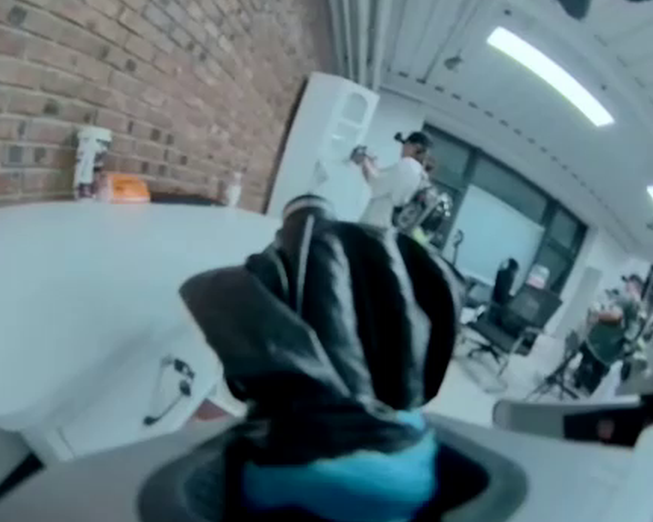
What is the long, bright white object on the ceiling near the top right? It is a ceiling light.
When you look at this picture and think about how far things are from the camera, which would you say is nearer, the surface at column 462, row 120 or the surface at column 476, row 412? In this photo, of the surface at column 462, row 120 and the surface at column 476, row 412, the one closer to the camera is the surface at column 476, row 412.
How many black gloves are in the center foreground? One
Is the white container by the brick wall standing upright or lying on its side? Standing upright
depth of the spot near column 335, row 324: Seen from the camera, the spot near column 335, row 324 lies at a depth of 0.08 metres.
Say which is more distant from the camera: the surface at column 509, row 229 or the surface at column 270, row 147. Measured from the camera, the farther of the surface at column 509, row 229 and the surface at column 270, row 147 is the surface at column 509, row 229.
